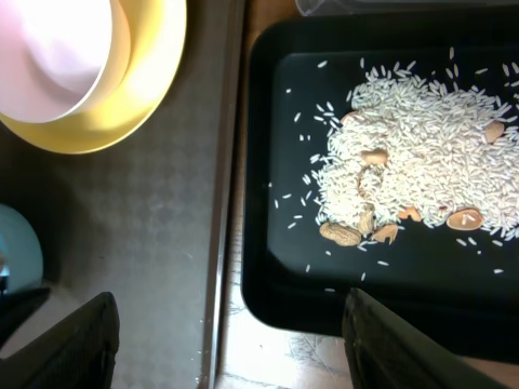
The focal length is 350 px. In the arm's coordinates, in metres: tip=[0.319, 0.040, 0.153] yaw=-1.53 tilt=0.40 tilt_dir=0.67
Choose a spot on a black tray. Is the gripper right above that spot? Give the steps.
Black tray: at (497, 317)
Where the gripper would land: (279, 218)
Gap right in the image ≈ 0.142 m
Gap up in the image ≈ -0.058 m
Image right, in the arm's axes = (cos(yaw), sin(yaw)) = (cos(-1.53), sin(-1.53)) = (0.041, -0.999)
Image up, in the arm's axes = (-sin(yaw), cos(yaw)) = (0.999, 0.041)
Move = gap right · image right + gap up · image up = 0.142 · (0.041, -0.999) + (-0.058) · (0.999, 0.041) = (-0.052, -0.144) m
New position = tip + move = (0.319, 0.040) + (-0.052, -0.144) = (0.267, -0.104) m
Distance to move = √((-0.052)² + (-0.144)²) = 0.153 m
Lined up (within 0.02 m)? 0.153 ≥ 0.02, so no
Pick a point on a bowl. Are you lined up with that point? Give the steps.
Bowl: at (45, 48)
Where the gripper would land: (279, 218)
Gap right in the image ≈ -0.185 m
Gap up in the image ≈ 0.128 m
Image right, in the arm's axes = (cos(yaw), sin(yaw)) = (cos(-1.53), sin(-1.53)) = (0.041, -0.999)
Image up, in the arm's axes = (-sin(yaw), cos(yaw)) = (0.999, 0.041)
Move = gap right · image right + gap up · image up = -0.185 · (0.041, -0.999) + 0.128 · (0.999, 0.041) = (0.120, 0.190) m
New position = tip + move = (0.319, 0.040) + (0.120, 0.190) = (0.439, 0.230) m
Distance to move = √(0.120² + 0.190²) = 0.225 m
Lined up (within 0.02 m)? 0.225 ≥ 0.02, so no
